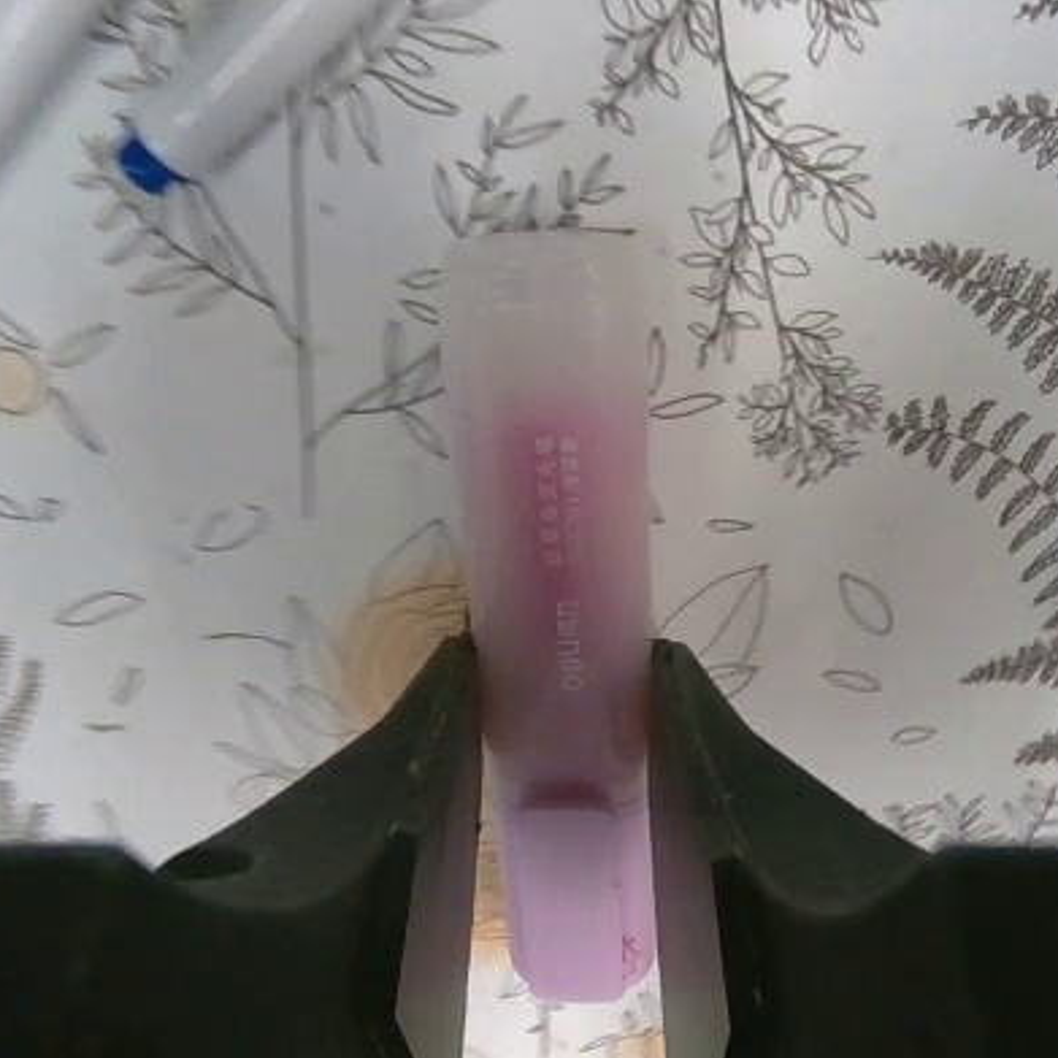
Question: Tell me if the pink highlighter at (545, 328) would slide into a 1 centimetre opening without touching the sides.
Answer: No.

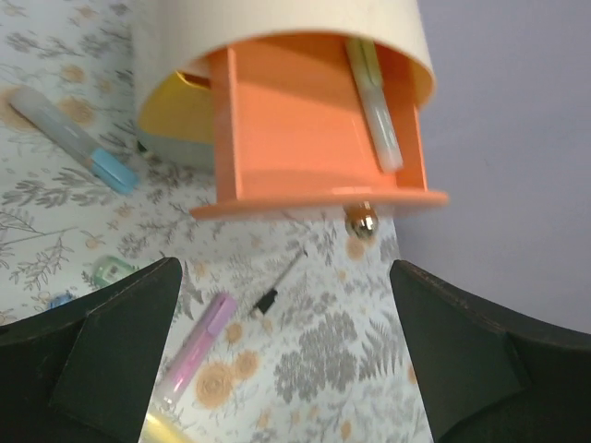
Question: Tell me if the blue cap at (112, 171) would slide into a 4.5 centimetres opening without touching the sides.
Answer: Yes.

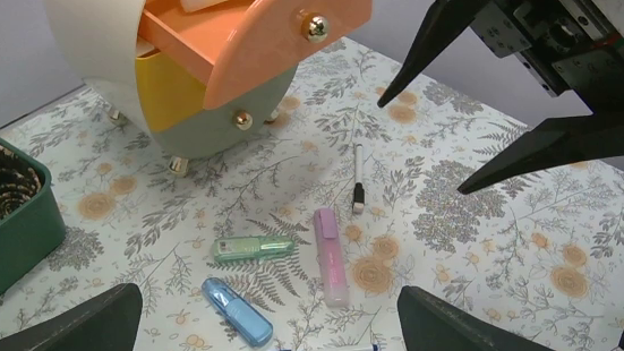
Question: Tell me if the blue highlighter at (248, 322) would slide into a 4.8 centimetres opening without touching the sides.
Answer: Yes.

